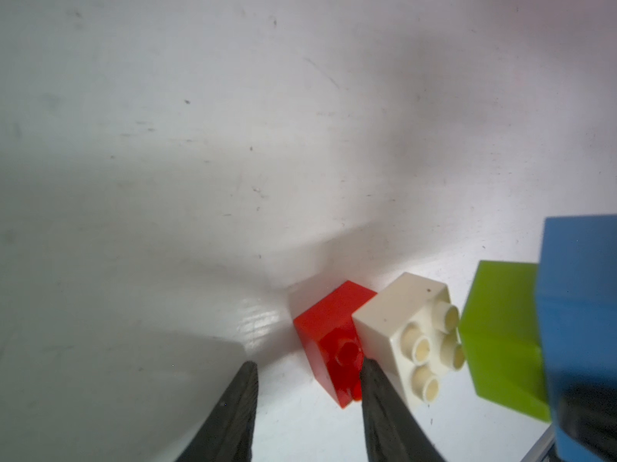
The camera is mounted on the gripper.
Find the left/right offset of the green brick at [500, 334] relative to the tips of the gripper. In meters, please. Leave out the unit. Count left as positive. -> -0.056
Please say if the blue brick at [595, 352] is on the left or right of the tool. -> right
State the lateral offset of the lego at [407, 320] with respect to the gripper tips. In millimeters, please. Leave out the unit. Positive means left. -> -30
